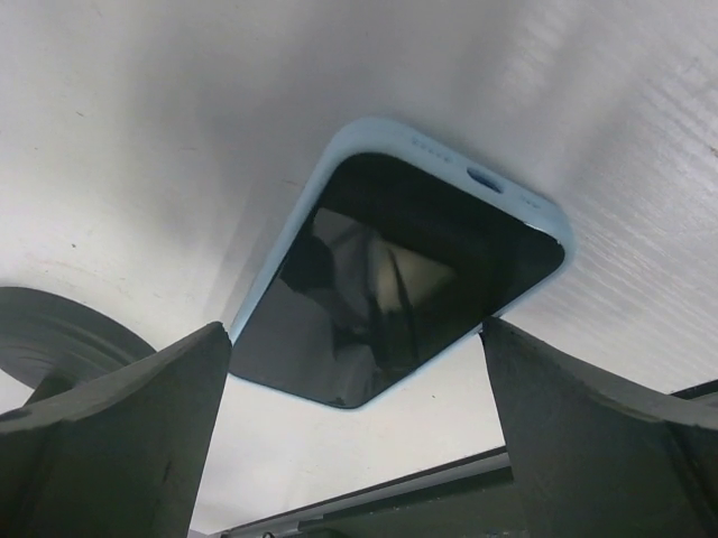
Tell me how far into the scene the blue-cased phone located at <393, 275> sits, measured from the camera. Use m.

0.139 m

I need to know which is nearer the camera, pixel <358, 17> or pixel <654, 226>.

pixel <358, 17>

Find the depth of pixel <432, 26>. Use m.

0.093 m

Of the two, pixel <469, 86> and pixel <244, 218>, which one is farther back?

pixel <244, 218>

How far back from the lens is pixel <321, 218>? Use m.

0.124 m

What distance separates pixel <666, 224> from the camera? Use m.

0.116 m

